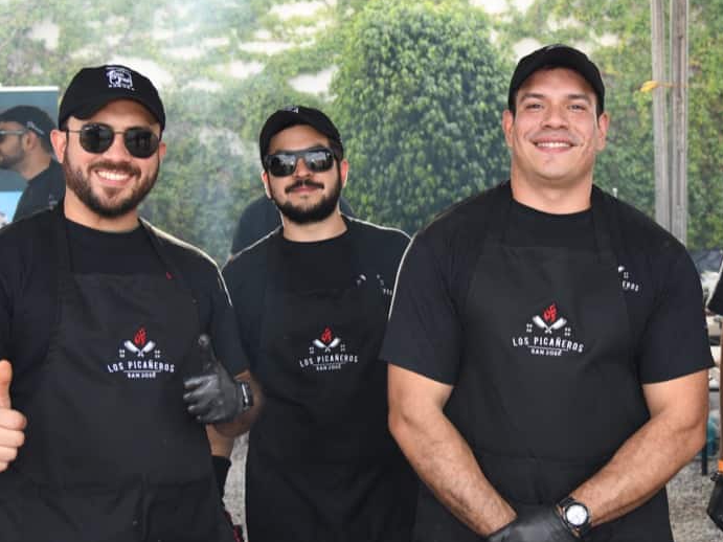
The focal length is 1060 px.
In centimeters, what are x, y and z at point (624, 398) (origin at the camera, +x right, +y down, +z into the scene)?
(56, 27, 220)

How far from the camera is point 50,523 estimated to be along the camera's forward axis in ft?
7.31

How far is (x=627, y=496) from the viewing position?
2.12 meters

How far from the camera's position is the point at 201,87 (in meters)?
12.7

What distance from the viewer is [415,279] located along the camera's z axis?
2277 mm

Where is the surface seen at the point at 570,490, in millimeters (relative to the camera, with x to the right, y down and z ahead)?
(436, 457, 2180)

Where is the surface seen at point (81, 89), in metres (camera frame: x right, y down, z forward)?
(-0.61, -0.40, 2.39)

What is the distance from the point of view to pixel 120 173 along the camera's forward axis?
2.37 meters

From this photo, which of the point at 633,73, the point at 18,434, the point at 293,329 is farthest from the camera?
the point at 633,73

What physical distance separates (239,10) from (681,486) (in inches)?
340

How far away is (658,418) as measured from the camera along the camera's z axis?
2.19 m

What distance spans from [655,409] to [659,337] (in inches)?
6.1

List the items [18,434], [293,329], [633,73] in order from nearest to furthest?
1. [18,434]
2. [293,329]
3. [633,73]

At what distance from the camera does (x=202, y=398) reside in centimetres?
225

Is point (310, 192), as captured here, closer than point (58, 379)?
No

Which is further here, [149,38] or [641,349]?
[149,38]

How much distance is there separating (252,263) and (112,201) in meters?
0.74

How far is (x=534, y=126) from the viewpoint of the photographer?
7.48 ft

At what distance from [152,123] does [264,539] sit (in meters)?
1.18

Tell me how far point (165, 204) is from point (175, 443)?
10.8 metres

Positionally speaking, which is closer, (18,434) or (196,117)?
(18,434)

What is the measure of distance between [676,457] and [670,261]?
426 millimetres

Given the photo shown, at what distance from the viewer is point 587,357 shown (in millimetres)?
2176
